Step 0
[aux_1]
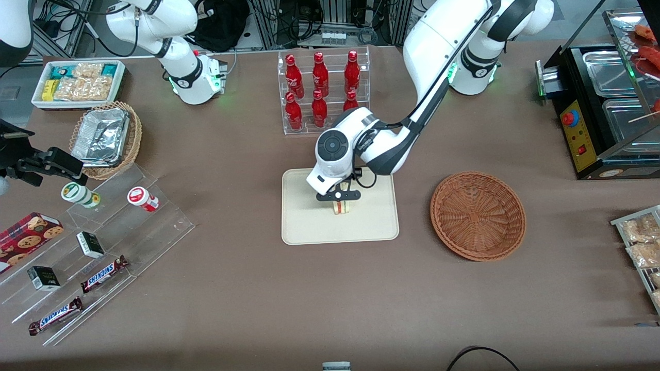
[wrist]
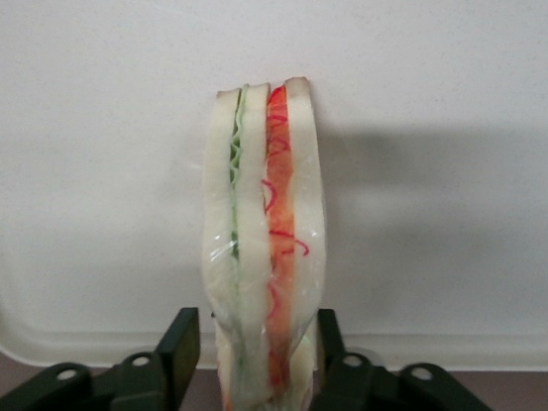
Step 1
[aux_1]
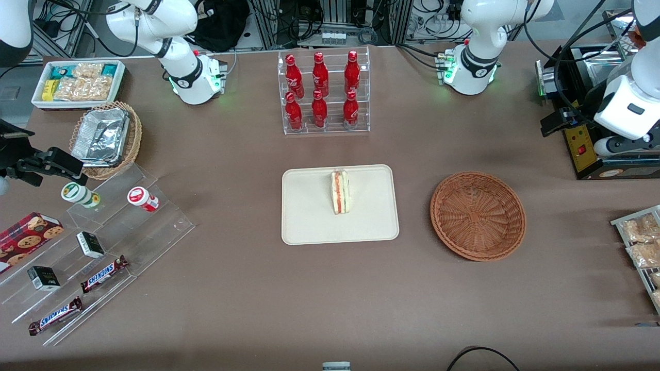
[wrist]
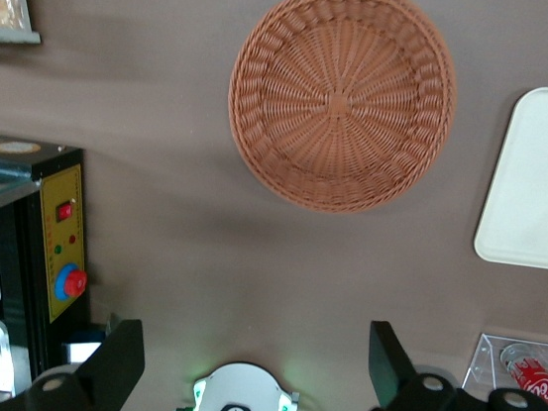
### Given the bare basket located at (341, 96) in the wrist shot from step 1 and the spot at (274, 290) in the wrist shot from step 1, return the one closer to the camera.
Pretty sure it's the bare basket located at (341, 96) in the wrist shot from step 1.

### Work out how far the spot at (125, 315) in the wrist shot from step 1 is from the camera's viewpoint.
It's roughly 28.0 inches from the lens.

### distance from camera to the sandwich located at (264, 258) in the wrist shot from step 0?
Its depth is about 5.3 inches.

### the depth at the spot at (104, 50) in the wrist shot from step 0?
Around 7.6 inches.

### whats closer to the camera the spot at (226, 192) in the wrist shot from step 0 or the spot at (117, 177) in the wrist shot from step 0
The spot at (226, 192) in the wrist shot from step 0, it seems.

